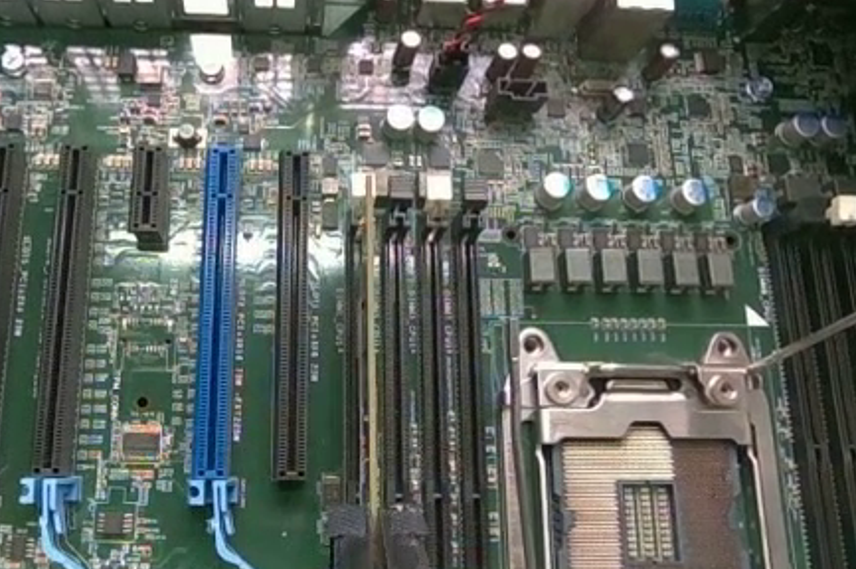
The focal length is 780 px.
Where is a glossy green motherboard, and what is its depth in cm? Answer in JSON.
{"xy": [139, 465], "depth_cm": 20.4}
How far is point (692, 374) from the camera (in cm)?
21.4
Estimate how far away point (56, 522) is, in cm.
18.8
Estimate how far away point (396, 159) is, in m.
0.23
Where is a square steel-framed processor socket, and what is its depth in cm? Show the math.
Location: (647, 506)
Opposite edges: (540, 514), (777, 479)
Size in pixels = √((777 − 540)² + (514 − 479)²) = 240 px
Real size ≈ 6.7 cm
Depth = focal length × real size ÷ size in pixels = 780 × 6.7 ÷ 240 = 21.8 cm
